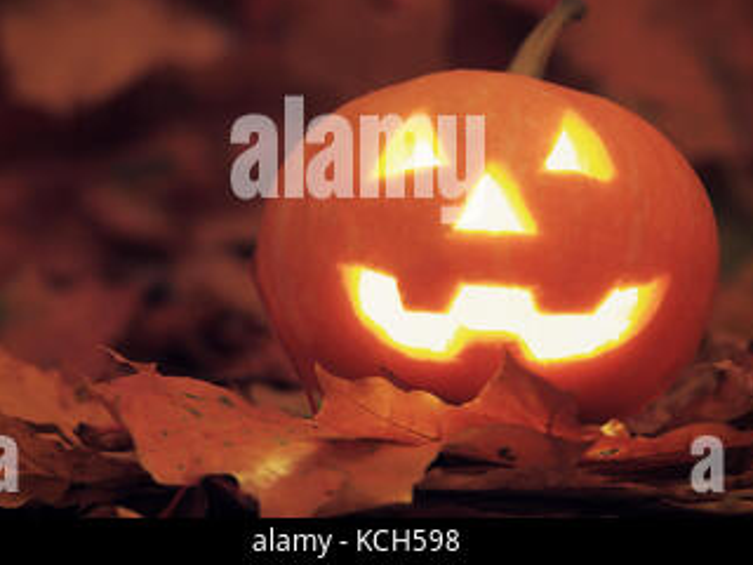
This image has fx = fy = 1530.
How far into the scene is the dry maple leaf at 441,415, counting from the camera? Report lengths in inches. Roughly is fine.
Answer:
I'd say 23 inches.
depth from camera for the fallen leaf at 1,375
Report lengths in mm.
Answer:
It's roughly 670 millimeters from the lens.
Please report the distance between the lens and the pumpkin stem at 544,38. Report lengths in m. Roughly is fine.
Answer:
The pumpkin stem at 544,38 sits about 0.72 meters away.
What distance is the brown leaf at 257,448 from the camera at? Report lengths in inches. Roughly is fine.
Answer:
That's 22 inches.
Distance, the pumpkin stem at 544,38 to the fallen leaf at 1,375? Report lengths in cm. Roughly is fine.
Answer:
Close to 29 centimeters.
